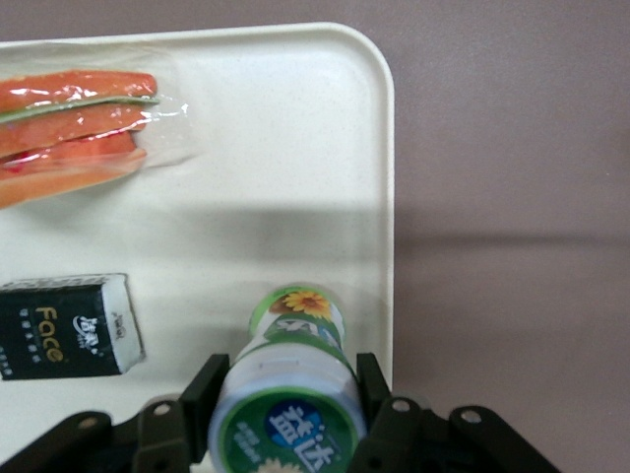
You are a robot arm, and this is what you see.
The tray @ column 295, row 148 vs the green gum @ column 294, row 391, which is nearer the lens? The green gum is closer to the camera.
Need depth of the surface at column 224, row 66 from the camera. I'd estimate 0.194 m.
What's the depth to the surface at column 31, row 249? It's 0.224 m away.
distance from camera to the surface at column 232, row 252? Maybe 0.216 m.
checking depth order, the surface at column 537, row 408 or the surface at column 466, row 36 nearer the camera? Pretty sure it's the surface at column 466, row 36.
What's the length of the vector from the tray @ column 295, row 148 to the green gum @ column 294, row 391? My estimate is 0.126 m.
